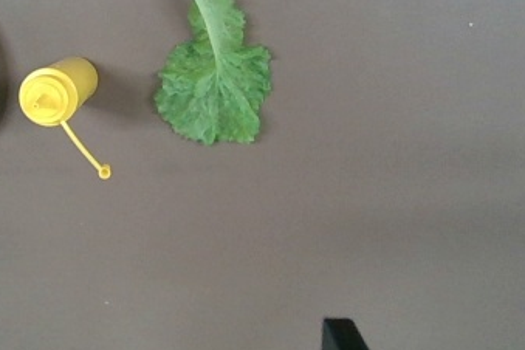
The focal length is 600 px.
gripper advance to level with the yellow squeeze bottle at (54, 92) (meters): 0.320
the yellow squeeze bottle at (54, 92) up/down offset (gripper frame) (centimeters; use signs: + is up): 4.1
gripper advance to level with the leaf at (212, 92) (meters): 0.447
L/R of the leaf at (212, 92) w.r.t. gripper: right
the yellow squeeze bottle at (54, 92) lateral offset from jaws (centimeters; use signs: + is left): 9.4
